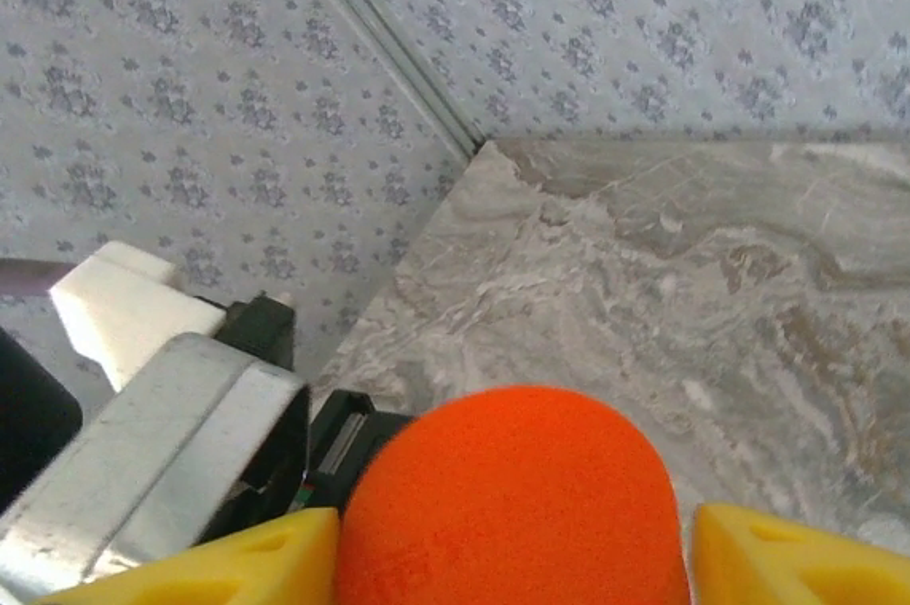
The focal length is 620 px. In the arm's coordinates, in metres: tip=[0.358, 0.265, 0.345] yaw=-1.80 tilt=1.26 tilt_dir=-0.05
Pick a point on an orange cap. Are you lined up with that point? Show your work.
Orange cap: at (512, 532)
Where the gripper would land if lowered vertically: (519, 538)
Error right in the picture ≈ 0.005 m
Error up in the picture ≈ -0.004 m
Picture right, in the arm's axes = (cos(yaw), sin(yaw)) = (cos(-1.80), sin(-1.80)) = (-0.227, -0.974)
Picture up, in the arm's axes = (-sin(yaw), cos(yaw)) = (0.974, -0.227)
Move = error right · picture right + error up · picture up = 0.005 · (-0.227, -0.974) + (-0.004) · (0.974, -0.227) = (-0.005, -0.004) m
Target = tip + move = (0.358, 0.265) + (-0.005, -0.004) = (0.353, 0.261) m
Length of the move = √((-0.005)² + (-0.004)²) = 0.006 m
Lined up (within 0.02 m)? 0.006 < 0.02, so yes
